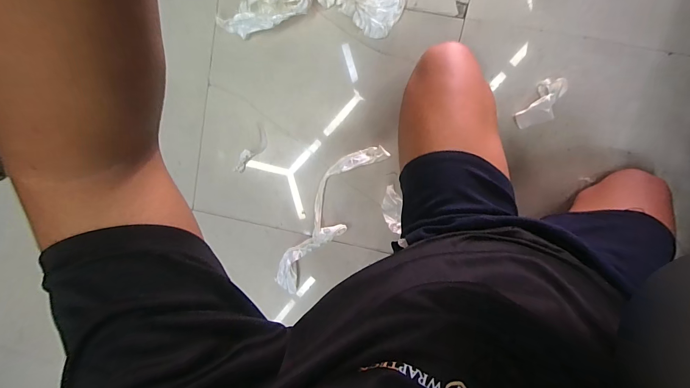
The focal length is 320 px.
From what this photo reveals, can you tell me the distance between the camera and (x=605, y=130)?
0.742m

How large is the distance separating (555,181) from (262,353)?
0.821 m

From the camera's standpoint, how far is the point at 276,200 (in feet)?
2.811

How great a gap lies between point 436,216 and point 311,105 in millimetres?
468

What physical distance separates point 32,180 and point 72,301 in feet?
0.225

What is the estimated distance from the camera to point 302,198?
2.776 feet

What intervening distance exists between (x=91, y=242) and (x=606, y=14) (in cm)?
98.1

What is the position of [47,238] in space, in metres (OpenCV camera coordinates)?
(-0.167, 0.025, 0.177)

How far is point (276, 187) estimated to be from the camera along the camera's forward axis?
850mm

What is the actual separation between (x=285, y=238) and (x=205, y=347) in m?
0.687

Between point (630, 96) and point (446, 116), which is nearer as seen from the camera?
point (446, 116)

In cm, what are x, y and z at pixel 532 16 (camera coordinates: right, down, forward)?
(43.0, -40.7, 72.3)

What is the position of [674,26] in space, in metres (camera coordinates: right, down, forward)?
(0.707, -0.359, 0.678)

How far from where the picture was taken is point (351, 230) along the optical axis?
84.0 centimetres

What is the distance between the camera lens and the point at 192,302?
0.195m

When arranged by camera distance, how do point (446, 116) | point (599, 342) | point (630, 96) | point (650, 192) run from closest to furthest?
point (599, 342) < point (446, 116) < point (650, 192) < point (630, 96)

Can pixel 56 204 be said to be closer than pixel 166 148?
Yes

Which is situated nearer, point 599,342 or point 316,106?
point 599,342

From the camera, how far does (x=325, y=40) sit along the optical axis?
78.3cm

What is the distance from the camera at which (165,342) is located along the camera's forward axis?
0.180m

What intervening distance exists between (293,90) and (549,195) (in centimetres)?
70.2

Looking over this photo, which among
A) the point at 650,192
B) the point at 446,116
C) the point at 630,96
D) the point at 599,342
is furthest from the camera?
the point at 630,96

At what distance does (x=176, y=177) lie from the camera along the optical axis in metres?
0.839
